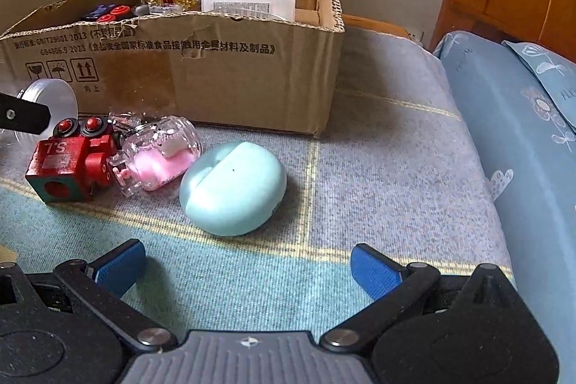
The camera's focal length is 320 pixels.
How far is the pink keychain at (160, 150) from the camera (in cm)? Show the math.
True size ≈ 5.1 cm
Edge pixels: (113, 174), (197, 132)
Apparent size = √((197 − 113)² + (174 − 132)²) = 94 px
Distance = focal length × true size ÷ apparent size = 320 × 5.1 ÷ 94 = 17.4 cm
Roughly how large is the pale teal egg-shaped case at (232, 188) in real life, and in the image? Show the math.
True size ≈ 5.5 cm
Edge pixels: (196, 225), (270, 151)
Apparent size = √((270 − 196)² + (225 − 151)²) = 105 px
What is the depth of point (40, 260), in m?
0.14
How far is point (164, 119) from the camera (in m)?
0.17
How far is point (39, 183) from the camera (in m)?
0.15
